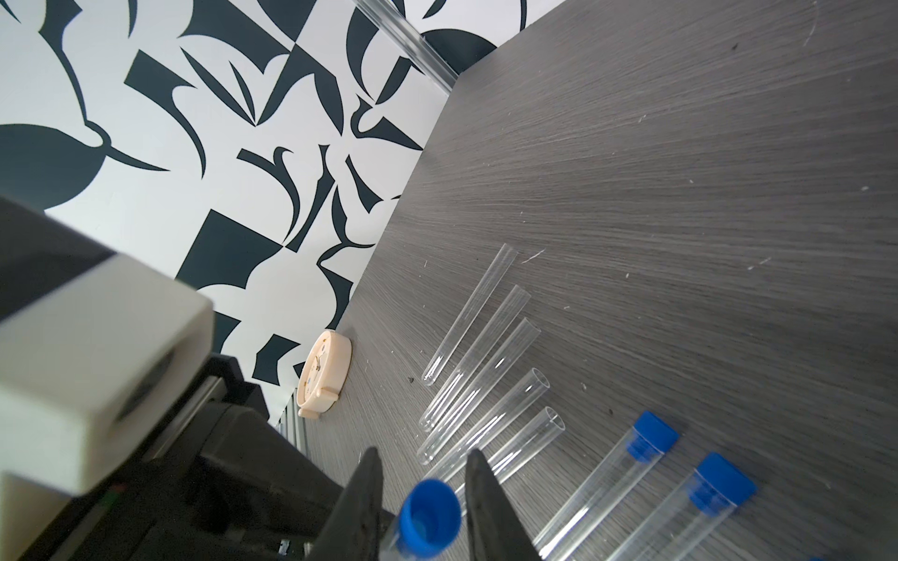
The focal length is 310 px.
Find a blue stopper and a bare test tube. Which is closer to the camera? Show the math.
Blue stopper: pixel (656, 437), depth ≈ 14.7 cm
Bare test tube: pixel (506, 254), depth ≈ 30.3 cm
Depths: 14.7 < 30.3
Closer: blue stopper
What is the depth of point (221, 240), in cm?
59.1
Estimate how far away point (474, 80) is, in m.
0.598
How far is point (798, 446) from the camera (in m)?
0.119
